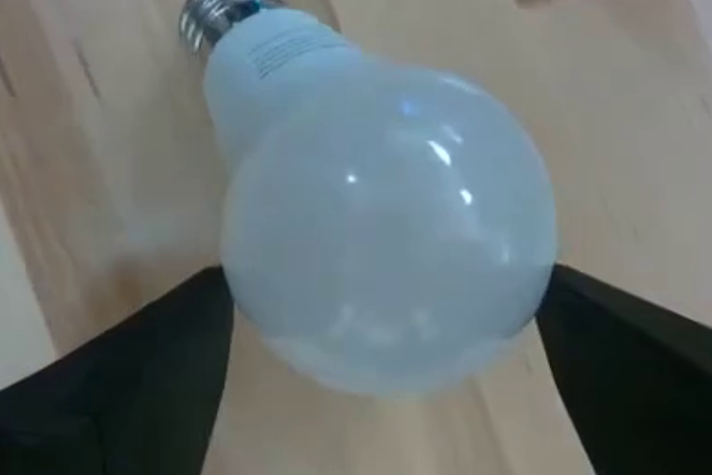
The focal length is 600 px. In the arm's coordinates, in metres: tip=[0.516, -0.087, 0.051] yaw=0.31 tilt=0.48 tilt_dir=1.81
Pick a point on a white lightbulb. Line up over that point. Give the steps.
White lightbulb: pixel (384, 229)
Going straight down, the gripper lands at: (402, 292)
Error right in the picture ≈ -0.005 m
Error up in the picture ≈ 0.010 m
Picture right, in the arm's axes = (cos(yaw), sin(yaw)) = (cos(0.31), sin(0.31)) = (0.952, 0.305)
Picture up, in the arm's axes = (-sin(yaw), cos(yaw)) = (-0.305, 0.952)
Move = error right × picture right + error up × picture up = -0.005 × (0.952, 0.305) + 0.010 × (-0.305, 0.952) = (-0.008, 0.008) m
New position = tip + move = (0.516, -0.087) + (-0.008, 0.008) = (0.508, -0.079) m
Distance to move = √((-0.008)² + 0.008²) = 0.011 m
Lined up already (within 0.02 m)? 0.011 < 0.02, so yes
